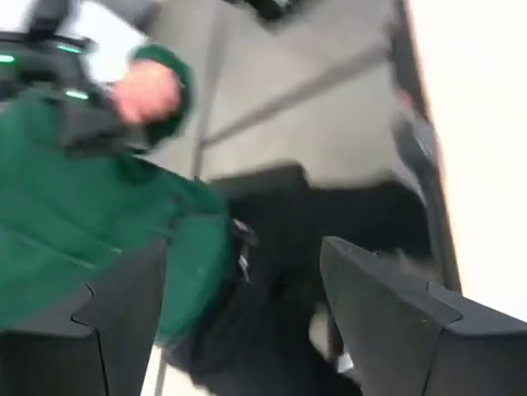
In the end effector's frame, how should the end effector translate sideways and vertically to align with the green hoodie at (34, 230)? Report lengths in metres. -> It's 0.231 m to the left and 0.132 m down in the gripper's frame.
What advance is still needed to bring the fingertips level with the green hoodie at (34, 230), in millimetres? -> Something like 284 mm.
